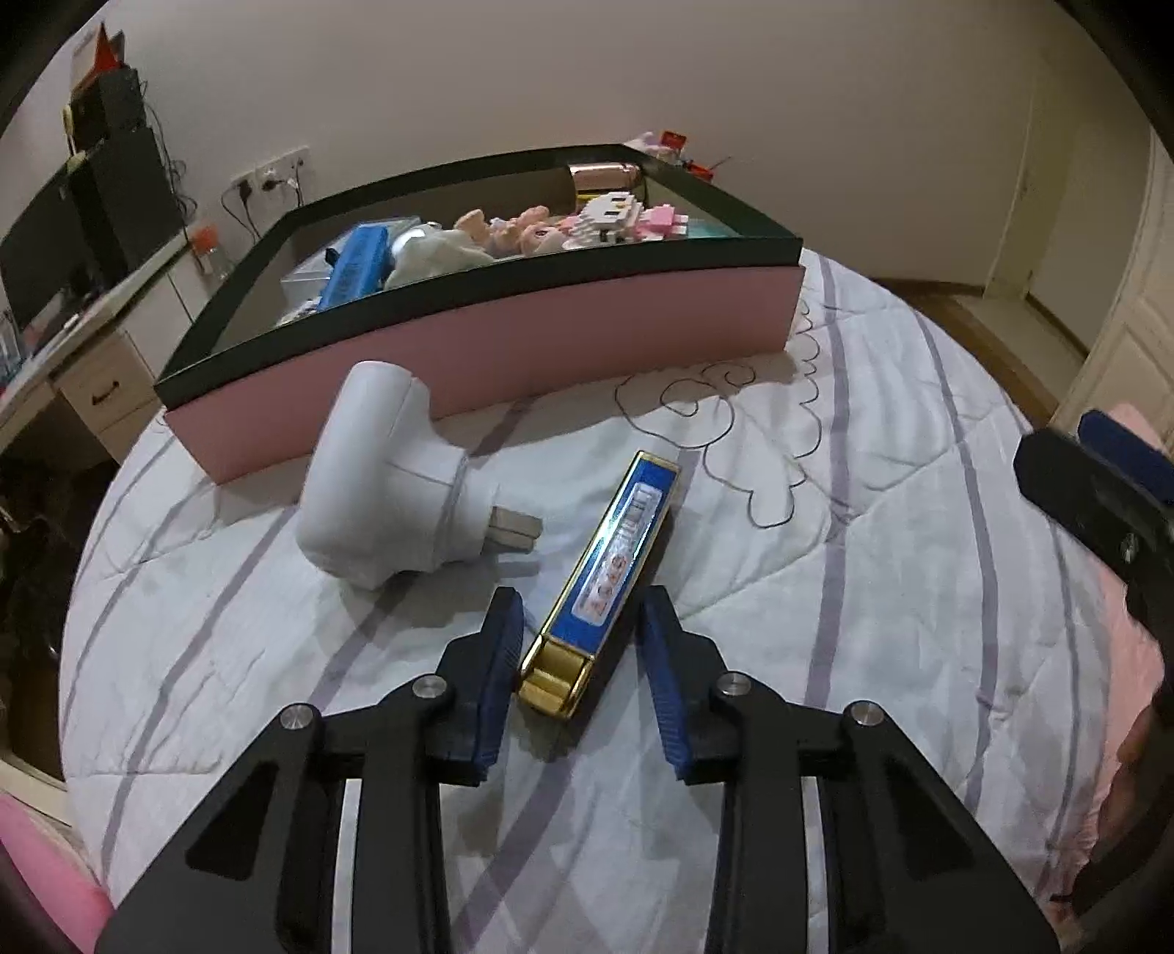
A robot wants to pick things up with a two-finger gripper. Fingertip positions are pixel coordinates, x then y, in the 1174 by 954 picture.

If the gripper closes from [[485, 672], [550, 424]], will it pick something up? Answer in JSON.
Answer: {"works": false, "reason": "slips"}

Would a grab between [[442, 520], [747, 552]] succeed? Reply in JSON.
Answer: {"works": false, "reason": "finger_hits_object"}

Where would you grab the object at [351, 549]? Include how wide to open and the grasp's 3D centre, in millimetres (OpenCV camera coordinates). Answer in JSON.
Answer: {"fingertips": [[288, 585], [514, 452]], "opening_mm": 77, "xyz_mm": [-49, 10, 118]}

